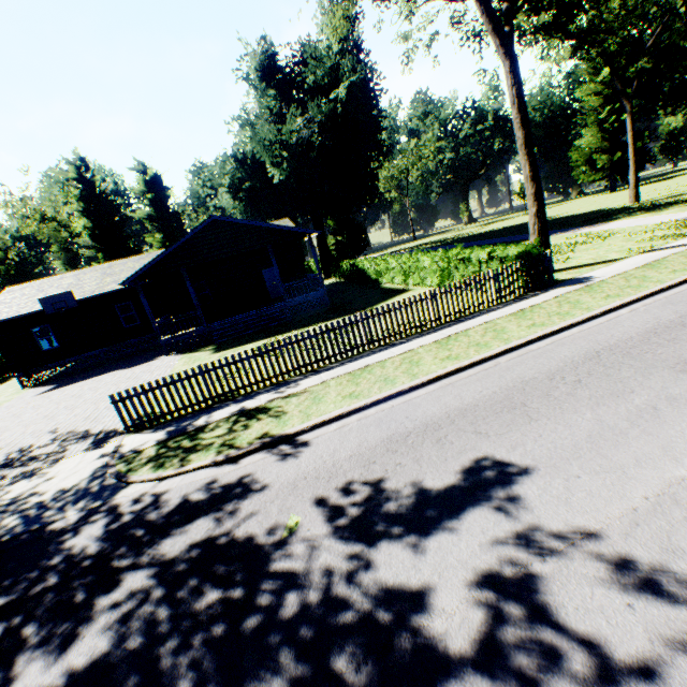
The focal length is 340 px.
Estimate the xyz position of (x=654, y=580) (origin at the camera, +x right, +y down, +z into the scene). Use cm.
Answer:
(272, 208, 301)

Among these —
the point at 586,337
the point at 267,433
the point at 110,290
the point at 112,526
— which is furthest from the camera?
the point at 110,290

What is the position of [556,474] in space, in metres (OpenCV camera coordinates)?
(2.72, 1.68, 4.39)

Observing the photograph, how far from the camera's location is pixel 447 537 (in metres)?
3.95

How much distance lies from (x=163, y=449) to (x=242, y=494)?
10.8 feet

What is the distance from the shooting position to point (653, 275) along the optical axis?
10.6 metres

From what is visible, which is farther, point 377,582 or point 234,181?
point 234,181

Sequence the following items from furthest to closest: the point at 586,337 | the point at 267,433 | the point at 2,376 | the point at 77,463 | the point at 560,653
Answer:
1. the point at 2,376
2. the point at 77,463
3. the point at 586,337
4. the point at 267,433
5. the point at 560,653

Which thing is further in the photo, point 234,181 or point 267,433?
point 234,181

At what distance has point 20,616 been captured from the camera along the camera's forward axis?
4.48m

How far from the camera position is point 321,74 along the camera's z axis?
29891mm

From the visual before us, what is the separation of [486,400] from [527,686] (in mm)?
4403

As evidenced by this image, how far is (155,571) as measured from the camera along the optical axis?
4.61 metres

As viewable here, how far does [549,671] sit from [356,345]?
8.80 meters

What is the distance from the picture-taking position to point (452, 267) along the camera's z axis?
15898 millimetres

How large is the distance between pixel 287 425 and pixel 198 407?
14.1 feet

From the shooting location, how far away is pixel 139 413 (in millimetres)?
9531

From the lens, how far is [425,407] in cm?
688

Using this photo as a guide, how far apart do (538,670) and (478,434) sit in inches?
127

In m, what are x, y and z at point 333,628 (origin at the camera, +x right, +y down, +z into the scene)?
(-0.10, 2.77, 3.34)

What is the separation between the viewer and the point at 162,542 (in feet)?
16.8

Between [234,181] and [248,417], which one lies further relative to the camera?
[234,181]

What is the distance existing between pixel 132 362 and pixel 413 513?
2186 centimetres
